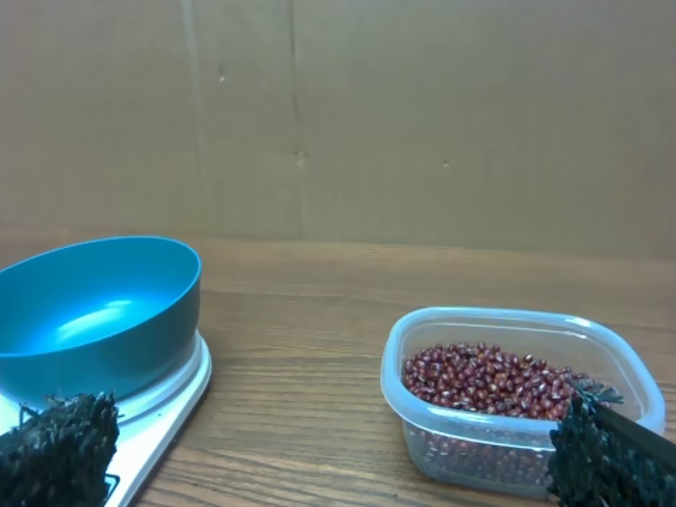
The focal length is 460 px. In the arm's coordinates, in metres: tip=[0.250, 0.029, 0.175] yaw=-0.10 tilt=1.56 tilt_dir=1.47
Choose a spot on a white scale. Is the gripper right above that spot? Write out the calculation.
White scale: pixel (162, 402)
Spot straight below the gripper: below the picture
Error right in the picture ≈ -0.132 m
Error up in the picture ≈ 0.176 m
Picture right, in the arm's axes = (cos(yaw), sin(yaw)) = (cos(-0.10), sin(-0.10)) = (0.995, -0.100)
Picture up, in the arm's axes = (-sin(yaw), cos(yaw)) = (0.100, 0.995)
Move = error right × picture right + error up × picture up = -0.132 × (0.995, -0.100) + 0.176 × (0.100, 0.995) = (-0.114, 0.188) m
Goal = tip + move = (0.250, 0.029) + (-0.114, 0.188) = (0.136, 0.217) m
Length of the move = √((-0.114)² + 0.188²) = 0.220 m
Lined up (within 0.02 m)? 0.220 ≥ 0.02, so no
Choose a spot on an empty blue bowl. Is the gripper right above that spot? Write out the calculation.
Empty blue bowl: pixel (75, 317)
Spot straight below the gripper: below the picture
Error right in the picture ≈ -0.234 m
Error up in the picture ≈ 0.255 m
Picture right, in the arm's axes = (cos(yaw), sin(yaw)) = (cos(-0.10), sin(-0.10)) = (0.995, -0.100)
Picture up, in the arm's axes = (-sin(yaw), cos(yaw)) = (0.100, 0.995)
Move = error right × picture right + error up × picture up = -0.234 × (0.995, -0.100) + 0.255 × (0.100, 0.995) = (-0.207, 0.277) m
Goal = tip + move = (0.250, 0.029) + (-0.207, 0.277) = (0.043, 0.306) m
Length of the move = √((-0.207)² + 0.277²) = 0.346 m
Lined up (within 0.02 m)? 0.346 ≥ 0.02, so no
